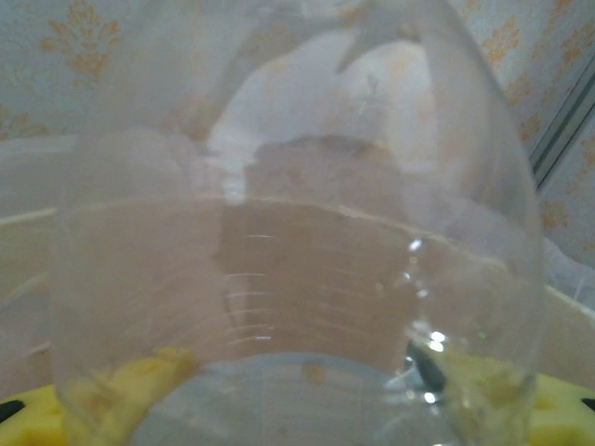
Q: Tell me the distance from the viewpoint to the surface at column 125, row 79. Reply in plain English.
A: From where the picture was taken, the surface at column 125, row 79 is about 0.279m away.
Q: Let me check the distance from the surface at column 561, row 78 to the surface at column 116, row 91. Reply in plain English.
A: The vector from the surface at column 561, row 78 to the surface at column 116, row 91 has a length of 0.568m.
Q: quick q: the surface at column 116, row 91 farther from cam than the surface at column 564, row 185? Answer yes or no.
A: No
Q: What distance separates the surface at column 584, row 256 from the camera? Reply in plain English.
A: Relative to the camera, the surface at column 584, row 256 sits at a depth of 0.589m.
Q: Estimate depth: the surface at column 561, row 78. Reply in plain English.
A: The distance from the camera to the surface at column 561, row 78 is 0.506m.
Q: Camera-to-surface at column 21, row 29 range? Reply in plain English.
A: Judging by eye, the surface at column 21, row 29 is 0.238m from the camera.
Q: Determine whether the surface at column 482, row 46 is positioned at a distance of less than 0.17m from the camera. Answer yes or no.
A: No
